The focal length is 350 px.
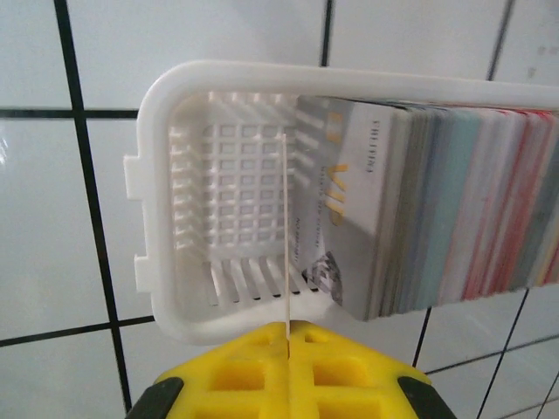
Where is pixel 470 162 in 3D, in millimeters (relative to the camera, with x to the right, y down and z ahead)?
(70, -18, 125)

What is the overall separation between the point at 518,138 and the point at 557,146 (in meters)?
0.02

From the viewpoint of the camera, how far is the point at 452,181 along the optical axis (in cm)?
12.6

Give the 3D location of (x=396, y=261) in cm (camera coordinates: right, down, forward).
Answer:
(4.5, 1.9, 13.2)

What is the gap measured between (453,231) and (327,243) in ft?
0.17

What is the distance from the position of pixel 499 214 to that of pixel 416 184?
0.05 metres

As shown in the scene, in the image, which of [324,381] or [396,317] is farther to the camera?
[396,317]

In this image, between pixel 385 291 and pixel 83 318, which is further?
pixel 83 318

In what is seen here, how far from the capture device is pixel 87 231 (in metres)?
0.15

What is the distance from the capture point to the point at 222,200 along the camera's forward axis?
15.8cm

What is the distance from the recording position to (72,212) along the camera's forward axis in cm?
14.1

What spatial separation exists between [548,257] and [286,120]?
0.14m

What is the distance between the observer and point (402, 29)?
0.16m

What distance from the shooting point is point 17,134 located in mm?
125

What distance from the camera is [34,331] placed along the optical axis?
0.15 m

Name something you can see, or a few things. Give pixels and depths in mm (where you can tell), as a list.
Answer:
- credit cards (437,209): 129 mm
- white slotted tray (175,175)

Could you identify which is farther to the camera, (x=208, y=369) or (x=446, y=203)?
(x=446, y=203)

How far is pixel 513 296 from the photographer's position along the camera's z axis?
0.891ft
